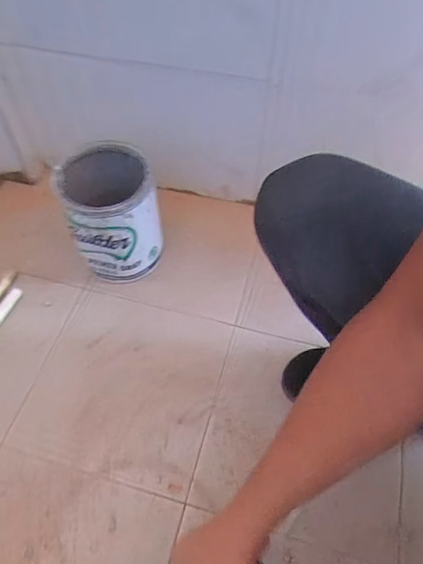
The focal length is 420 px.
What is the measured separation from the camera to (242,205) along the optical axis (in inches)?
37.73

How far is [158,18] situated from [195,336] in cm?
50.1

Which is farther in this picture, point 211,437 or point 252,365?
point 252,365

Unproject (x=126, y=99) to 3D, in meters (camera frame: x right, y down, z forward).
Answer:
(-0.184, -0.397, 0.920)

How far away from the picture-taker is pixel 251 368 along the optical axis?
73.2 cm

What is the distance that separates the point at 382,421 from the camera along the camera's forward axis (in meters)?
0.352

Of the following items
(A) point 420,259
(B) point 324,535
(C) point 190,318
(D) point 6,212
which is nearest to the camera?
(A) point 420,259

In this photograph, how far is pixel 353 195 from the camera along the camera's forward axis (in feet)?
1.341

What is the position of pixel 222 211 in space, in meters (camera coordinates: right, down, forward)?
(0.025, -0.160, 0.966)

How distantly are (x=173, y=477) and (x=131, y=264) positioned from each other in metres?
0.373

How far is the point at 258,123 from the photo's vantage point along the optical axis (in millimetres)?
799

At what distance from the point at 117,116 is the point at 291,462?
34.38 inches

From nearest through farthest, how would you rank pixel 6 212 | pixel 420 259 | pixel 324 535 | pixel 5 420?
pixel 420 259 < pixel 324 535 < pixel 5 420 < pixel 6 212

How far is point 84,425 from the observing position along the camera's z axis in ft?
2.224

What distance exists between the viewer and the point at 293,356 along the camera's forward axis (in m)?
0.735

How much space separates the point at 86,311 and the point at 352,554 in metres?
0.583

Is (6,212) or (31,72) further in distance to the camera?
(6,212)

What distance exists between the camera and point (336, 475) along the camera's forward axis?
1.220 ft

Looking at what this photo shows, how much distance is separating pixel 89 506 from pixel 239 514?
12.78 inches

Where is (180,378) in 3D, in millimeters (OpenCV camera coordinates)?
(-52, 164, 718)

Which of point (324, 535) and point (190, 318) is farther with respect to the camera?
point (190, 318)

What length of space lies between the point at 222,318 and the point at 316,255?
384 mm

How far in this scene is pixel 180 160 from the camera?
0.890m
